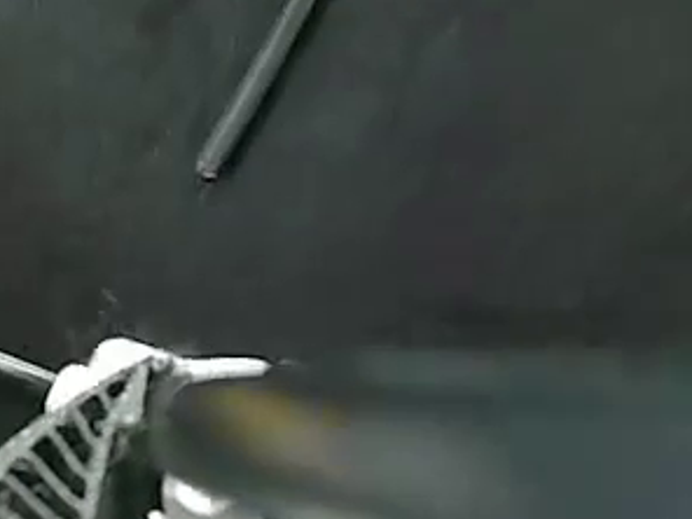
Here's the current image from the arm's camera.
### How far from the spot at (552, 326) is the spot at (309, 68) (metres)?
Roughly 0.069 metres in a straight line.

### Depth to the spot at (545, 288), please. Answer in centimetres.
It's roughly 19.2 centimetres from the lens.

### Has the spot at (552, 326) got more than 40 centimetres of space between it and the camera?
nope

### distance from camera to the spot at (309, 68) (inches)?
Looks like 8.3 inches.

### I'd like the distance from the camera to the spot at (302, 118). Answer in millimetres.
Depth: 208 millimetres.

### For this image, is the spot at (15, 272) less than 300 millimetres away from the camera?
yep

